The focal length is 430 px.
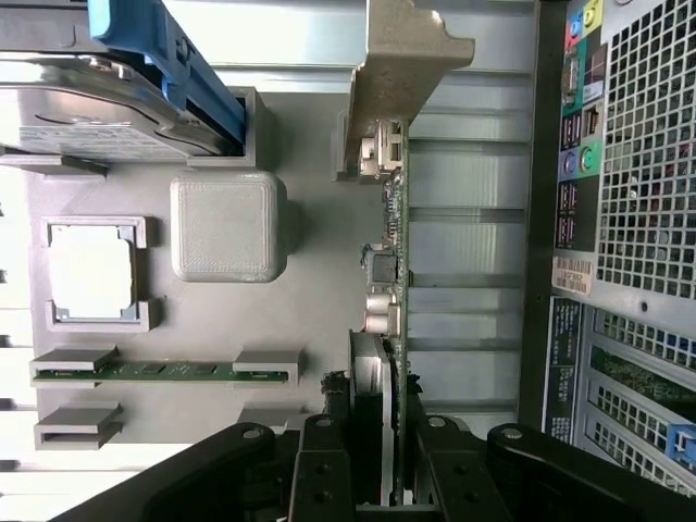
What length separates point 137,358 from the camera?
253 mm

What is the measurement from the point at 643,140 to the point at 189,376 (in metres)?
0.24

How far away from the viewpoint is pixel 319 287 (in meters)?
0.25

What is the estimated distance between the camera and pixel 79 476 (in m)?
0.27

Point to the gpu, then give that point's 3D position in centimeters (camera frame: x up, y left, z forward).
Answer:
(398, 273), at (-0.2, -1.6, 13.7)

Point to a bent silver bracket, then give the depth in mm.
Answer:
[405,65], 97 mm

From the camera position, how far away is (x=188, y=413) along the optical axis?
25.7 centimetres

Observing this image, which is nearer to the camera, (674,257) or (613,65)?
(674,257)

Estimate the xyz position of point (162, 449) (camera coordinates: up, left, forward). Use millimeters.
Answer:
(-115, 115, 265)

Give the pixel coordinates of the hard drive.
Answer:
[77, 114]

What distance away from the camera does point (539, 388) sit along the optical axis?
25.0cm

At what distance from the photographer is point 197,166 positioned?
0.712 ft

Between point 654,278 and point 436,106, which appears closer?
point 654,278

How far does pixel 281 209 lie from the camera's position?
0.375 ft

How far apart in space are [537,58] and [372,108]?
0.16 m

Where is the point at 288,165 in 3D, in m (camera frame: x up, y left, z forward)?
(0.058, 0.033, 0.245)

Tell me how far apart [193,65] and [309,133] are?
0.387ft

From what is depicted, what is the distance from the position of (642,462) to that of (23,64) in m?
0.27

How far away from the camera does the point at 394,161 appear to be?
13.1 cm
